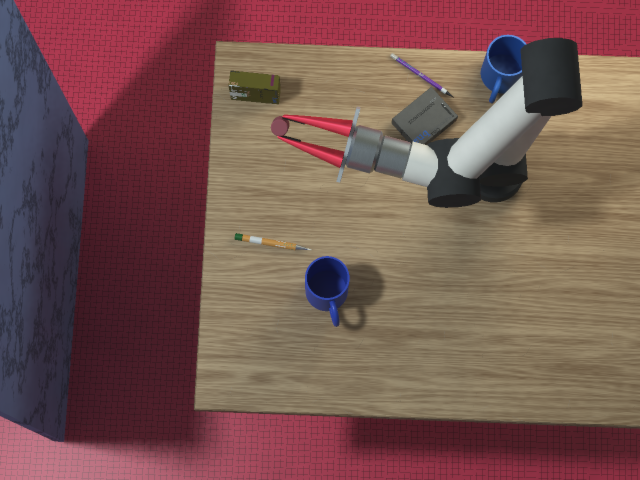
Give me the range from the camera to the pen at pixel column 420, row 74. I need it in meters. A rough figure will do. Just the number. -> 2.4
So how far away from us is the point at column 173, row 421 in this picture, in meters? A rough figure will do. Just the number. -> 2.9
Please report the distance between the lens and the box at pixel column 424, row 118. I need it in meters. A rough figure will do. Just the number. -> 2.3
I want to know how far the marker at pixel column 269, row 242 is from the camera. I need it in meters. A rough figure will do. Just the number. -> 2.3
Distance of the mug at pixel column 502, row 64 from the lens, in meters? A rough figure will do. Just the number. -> 2.4
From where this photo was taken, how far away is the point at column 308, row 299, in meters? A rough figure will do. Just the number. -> 2.3
